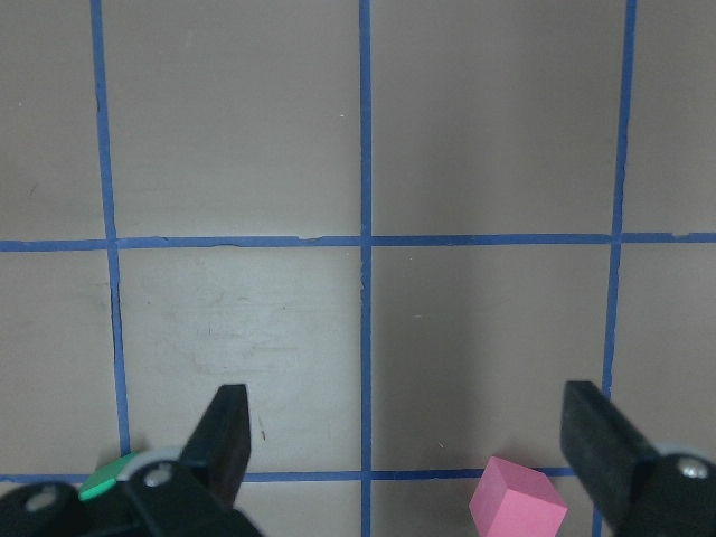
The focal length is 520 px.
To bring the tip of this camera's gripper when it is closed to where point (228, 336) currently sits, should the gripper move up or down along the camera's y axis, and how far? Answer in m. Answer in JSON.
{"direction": "down", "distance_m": 0.028}

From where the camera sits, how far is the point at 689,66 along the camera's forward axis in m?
0.48

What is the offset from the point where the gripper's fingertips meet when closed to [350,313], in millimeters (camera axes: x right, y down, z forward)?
(-27, 7, 344)

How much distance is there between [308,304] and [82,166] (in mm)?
243

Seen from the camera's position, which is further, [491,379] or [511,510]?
[491,379]

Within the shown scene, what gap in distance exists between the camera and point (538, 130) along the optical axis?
484 millimetres

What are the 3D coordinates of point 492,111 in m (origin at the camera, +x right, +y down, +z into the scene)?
(0.116, -0.143, 0.480)

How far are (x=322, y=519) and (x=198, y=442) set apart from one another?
1.550 ft

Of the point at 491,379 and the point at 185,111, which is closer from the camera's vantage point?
the point at 185,111

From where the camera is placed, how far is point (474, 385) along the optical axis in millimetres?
516

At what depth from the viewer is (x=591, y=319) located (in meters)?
0.51

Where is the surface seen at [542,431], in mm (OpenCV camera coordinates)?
(176, 165, 525)

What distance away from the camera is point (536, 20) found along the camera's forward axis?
18.52 inches

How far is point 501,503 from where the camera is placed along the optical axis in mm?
471

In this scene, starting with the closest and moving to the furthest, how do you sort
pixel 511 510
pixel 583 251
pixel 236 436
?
pixel 236 436 → pixel 511 510 → pixel 583 251

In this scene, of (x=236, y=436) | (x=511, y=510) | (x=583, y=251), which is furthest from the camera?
(x=583, y=251)

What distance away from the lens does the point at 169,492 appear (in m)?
0.09

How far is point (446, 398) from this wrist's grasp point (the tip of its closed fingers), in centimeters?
37.6

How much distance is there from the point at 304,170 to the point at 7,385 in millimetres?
356

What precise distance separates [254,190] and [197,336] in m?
0.15

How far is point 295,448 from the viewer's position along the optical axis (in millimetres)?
521

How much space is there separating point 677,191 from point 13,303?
2.091ft

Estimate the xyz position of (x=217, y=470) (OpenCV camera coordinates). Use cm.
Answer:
(-3.3, 4.5, 11.6)

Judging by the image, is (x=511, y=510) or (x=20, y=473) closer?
(x=511, y=510)

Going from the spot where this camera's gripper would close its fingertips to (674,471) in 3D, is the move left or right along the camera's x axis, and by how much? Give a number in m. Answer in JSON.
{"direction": "right", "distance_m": 0.046}

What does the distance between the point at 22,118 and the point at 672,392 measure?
2.204 feet

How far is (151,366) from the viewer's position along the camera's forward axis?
0.51 m
